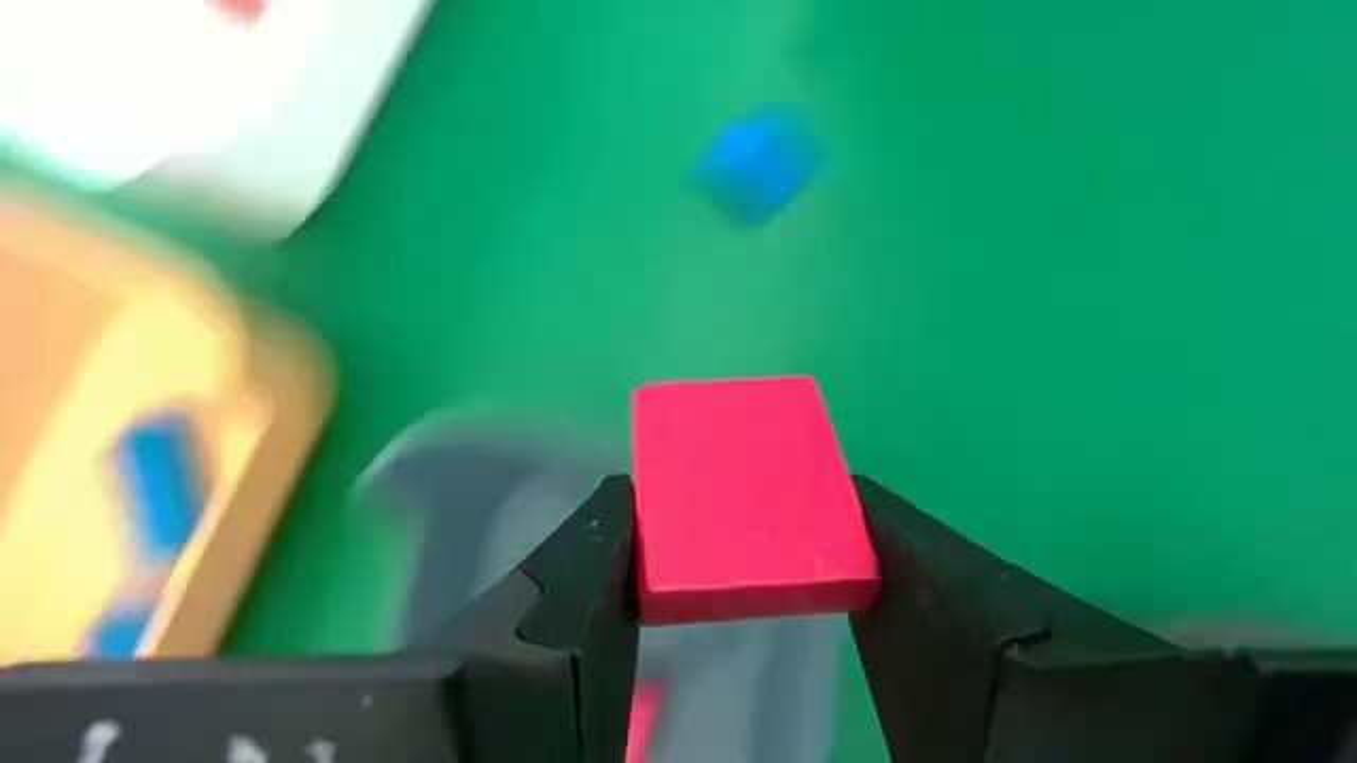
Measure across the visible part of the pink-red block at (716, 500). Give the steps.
True size ≈ 2.9 cm
Opposite edges: (634, 505), (856, 492)
Size in pixels = √((856 - 634)² + (505 - 492)²) = 222 px
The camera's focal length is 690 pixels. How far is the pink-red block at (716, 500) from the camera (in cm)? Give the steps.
Distance from the camera = focal length · true size / size in pixels = 690 · 2.9 / 222 = 9.0 cm
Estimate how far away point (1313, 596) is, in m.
0.237
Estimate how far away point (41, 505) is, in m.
0.306
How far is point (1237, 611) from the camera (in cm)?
24.0
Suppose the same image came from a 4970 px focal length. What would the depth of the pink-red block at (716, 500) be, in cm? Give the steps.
Distance from the camera = focal length · true size / size in pixels = 4970 · 2.9 / 222 = 64.9 cm
